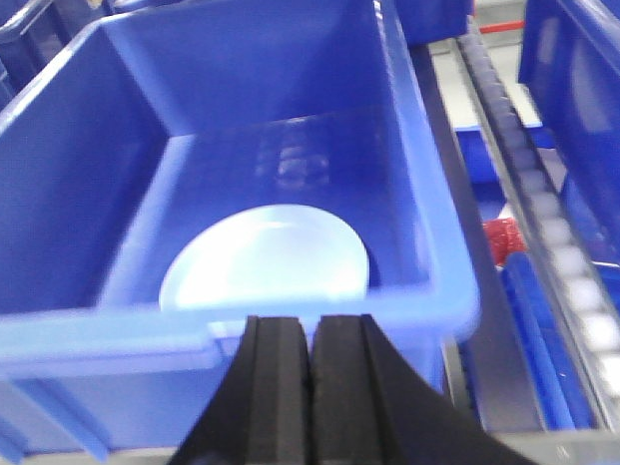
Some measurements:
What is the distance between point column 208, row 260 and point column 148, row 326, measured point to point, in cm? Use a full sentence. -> The vector from point column 208, row 260 to point column 148, row 326 has a length of 26 cm.
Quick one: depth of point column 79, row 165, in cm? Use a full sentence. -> In this image, the depth of point column 79, row 165 is roughly 50 cm.
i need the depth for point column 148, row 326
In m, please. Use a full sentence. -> The distance from the camera to point column 148, row 326 is 0.23 m.
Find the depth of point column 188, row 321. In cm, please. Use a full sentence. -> Point column 188, row 321 sits 23 cm from the camera.
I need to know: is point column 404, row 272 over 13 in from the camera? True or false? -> true
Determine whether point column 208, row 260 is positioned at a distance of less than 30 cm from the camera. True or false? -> false
